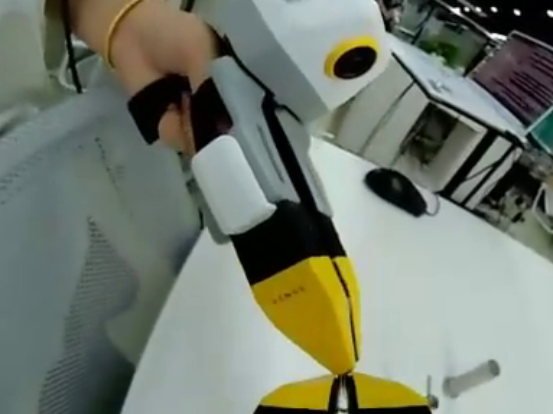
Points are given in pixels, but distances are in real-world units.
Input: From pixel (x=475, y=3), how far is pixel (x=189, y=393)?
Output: about 5736 mm
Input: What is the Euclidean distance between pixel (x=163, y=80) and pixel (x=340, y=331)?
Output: about 141 mm
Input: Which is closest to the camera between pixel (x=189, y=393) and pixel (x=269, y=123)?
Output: pixel (x=269, y=123)
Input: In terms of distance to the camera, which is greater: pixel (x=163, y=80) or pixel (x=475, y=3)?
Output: pixel (x=475, y=3)
